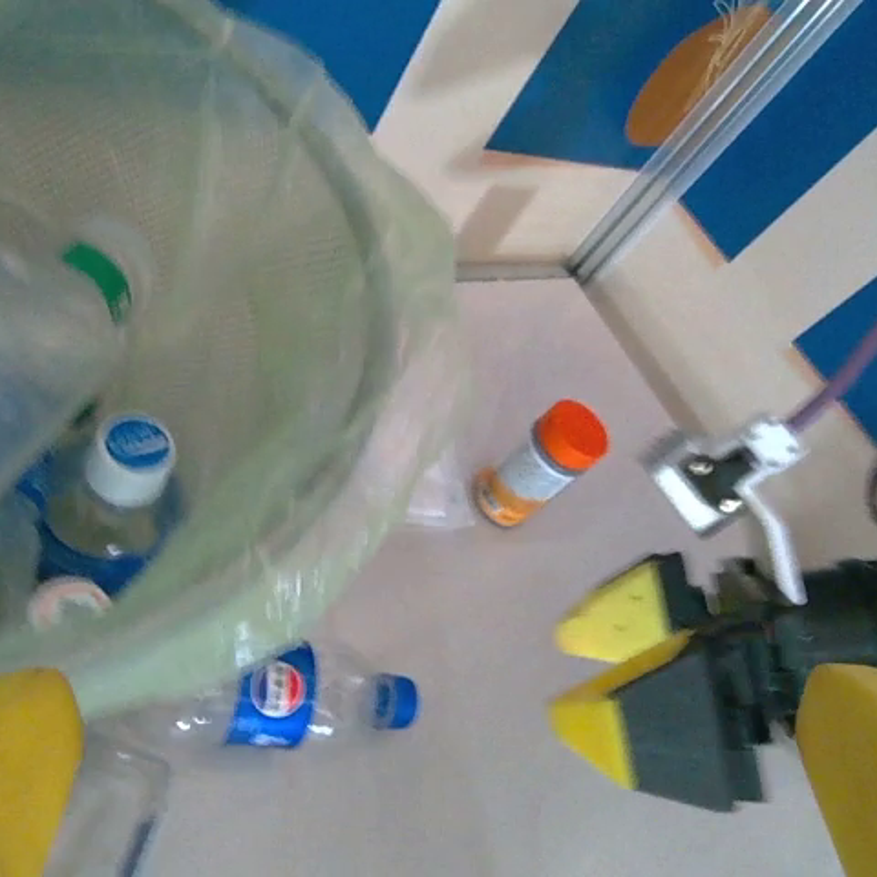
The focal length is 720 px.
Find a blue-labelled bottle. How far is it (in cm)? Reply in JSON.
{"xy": [316, 695], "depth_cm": 37.2}
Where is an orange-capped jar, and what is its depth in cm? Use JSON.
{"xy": [567, 439], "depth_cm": 50.6}
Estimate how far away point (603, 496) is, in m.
0.661
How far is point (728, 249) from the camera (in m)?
0.786
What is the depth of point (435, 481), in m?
0.563
